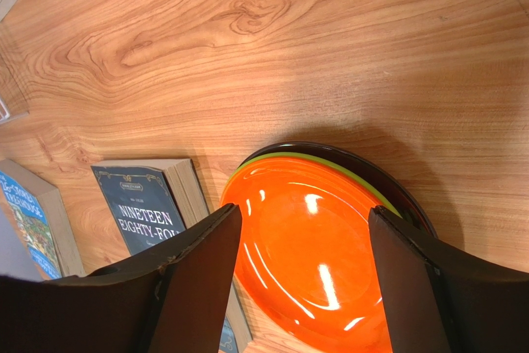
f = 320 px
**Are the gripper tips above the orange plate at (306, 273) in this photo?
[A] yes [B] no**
[A] yes

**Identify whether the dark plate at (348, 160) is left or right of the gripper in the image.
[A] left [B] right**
[B] right

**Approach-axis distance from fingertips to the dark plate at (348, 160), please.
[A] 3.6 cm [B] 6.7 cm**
[A] 3.6 cm

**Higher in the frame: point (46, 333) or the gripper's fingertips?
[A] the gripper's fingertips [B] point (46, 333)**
[A] the gripper's fingertips

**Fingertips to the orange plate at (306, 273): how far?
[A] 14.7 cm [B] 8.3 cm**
[B] 8.3 cm

